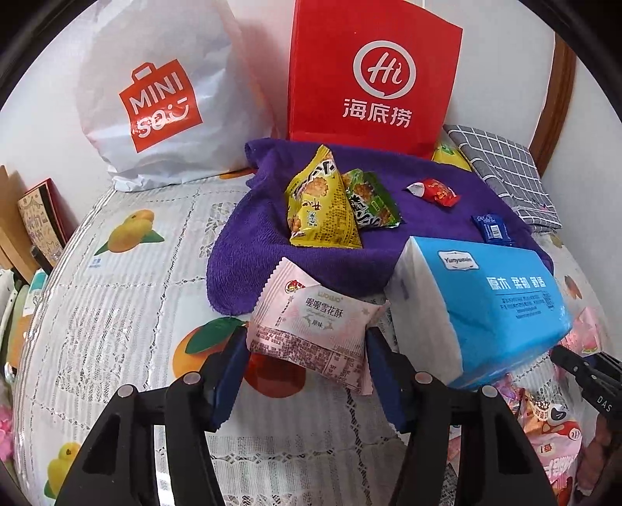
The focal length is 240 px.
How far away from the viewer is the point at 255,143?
253 millimetres

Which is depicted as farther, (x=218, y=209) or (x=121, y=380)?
(x=218, y=209)

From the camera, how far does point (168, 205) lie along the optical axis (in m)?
0.228

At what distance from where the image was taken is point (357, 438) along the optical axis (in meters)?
0.106

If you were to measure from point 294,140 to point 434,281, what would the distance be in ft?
0.844

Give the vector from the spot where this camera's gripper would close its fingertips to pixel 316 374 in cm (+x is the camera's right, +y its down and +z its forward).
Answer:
(0.6, 2.6, 0.1)

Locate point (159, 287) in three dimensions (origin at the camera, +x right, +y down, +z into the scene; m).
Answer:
(-0.112, 0.013, 0.159)

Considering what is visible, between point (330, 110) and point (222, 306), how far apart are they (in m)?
0.263

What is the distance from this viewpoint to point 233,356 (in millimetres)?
90

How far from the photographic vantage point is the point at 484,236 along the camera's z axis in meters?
0.232

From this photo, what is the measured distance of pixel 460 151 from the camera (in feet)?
1.062

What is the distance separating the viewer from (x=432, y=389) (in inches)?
2.62

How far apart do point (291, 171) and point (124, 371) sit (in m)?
0.263

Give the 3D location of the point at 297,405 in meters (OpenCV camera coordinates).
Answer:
(-0.005, 0.075, 0.118)

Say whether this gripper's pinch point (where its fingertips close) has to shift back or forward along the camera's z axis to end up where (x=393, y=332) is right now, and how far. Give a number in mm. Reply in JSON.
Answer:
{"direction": "forward", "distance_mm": 21}

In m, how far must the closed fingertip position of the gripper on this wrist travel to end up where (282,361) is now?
0.024

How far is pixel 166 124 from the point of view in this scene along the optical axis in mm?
194

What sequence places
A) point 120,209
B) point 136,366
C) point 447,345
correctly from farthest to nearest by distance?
point 120,209
point 136,366
point 447,345

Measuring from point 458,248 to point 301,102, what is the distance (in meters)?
0.247

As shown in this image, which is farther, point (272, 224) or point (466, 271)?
point (272, 224)

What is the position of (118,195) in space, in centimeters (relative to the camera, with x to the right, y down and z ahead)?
(-26.0, -10.3, 24.3)

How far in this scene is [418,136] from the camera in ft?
0.917

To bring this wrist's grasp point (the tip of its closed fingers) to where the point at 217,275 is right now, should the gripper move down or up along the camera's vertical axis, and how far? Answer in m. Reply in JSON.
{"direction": "up", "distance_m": 0.032}

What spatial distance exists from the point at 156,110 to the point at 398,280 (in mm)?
295

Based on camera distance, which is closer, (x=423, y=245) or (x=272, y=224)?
(x=423, y=245)

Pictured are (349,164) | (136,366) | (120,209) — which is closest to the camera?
(136,366)

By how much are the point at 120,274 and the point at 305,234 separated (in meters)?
0.163
